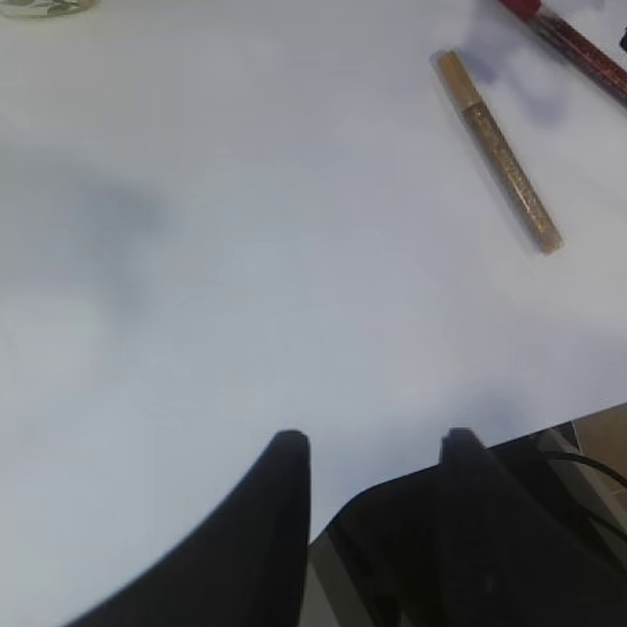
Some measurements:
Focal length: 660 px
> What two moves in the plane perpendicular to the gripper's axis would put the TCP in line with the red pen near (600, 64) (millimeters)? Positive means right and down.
[+134, -63]
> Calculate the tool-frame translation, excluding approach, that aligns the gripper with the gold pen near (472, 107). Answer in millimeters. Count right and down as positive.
[+57, -41]
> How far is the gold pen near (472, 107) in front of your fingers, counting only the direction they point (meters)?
0.291
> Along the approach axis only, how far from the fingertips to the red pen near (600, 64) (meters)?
0.316
